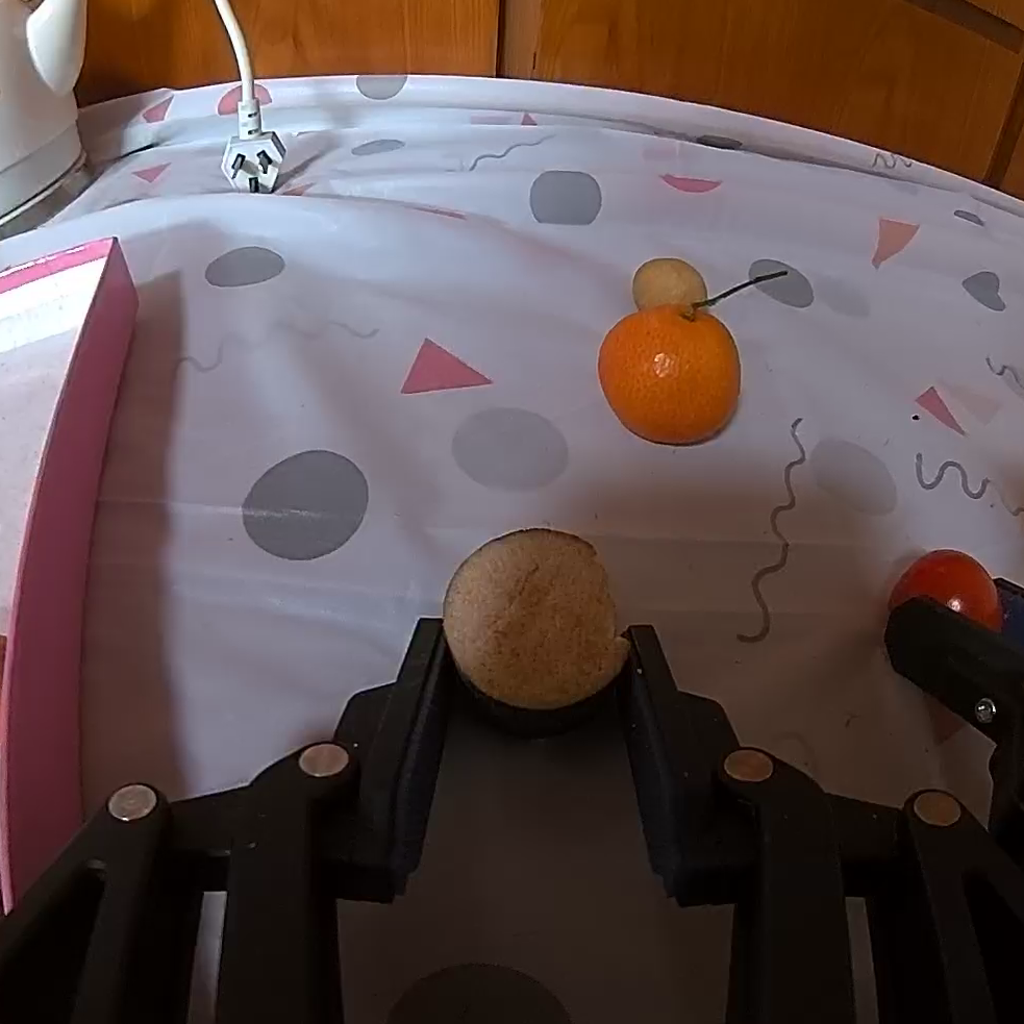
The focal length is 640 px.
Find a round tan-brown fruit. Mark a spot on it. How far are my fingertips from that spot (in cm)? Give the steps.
Where the fingertips would meet: at (528, 638), depth ~ 13.1 cm
Round tan-brown fruit: at (533, 617), depth ~ 10.6 cm
Forward = object depth - fingertip depth = 10.6 - 13.1 = -2.5 cm
Right of the fingertips ~ 0.1 cm
Down from the fingertips ~ -1.0 cm
Straight-line distance = sqrt(forward**2 + right**2 + down**2) = sqrt((-2.5)**2 + 0.1**2 + (-1.0)**2) = 2.7 cm
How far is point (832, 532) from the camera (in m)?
0.158
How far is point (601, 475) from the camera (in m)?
0.164
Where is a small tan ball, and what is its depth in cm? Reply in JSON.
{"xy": [669, 282], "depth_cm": 20.9}
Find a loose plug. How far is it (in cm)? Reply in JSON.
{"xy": [252, 163], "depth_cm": 26.9}
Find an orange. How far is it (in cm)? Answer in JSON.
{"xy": [669, 376], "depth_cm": 15.8}
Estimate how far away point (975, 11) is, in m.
0.281
